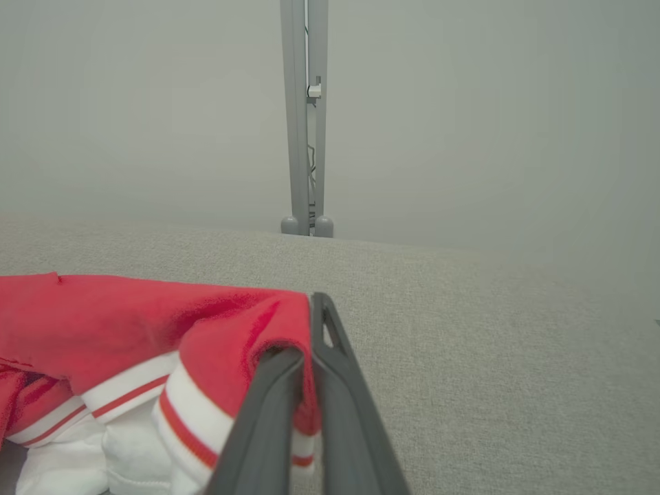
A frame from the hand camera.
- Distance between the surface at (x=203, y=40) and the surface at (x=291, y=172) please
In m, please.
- Approximately 0.262m.
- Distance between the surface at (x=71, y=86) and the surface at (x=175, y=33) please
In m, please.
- Approximately 0.253m.
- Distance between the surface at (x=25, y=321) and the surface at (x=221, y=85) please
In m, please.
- Approximately 0.535m.
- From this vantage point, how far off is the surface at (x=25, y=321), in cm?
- Roughly 18.6cm.
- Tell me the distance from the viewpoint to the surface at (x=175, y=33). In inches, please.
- The camera is 22.4in from the surface at (x=175, y=33).
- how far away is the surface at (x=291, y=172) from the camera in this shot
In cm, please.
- I'd estimate 68.2cm.
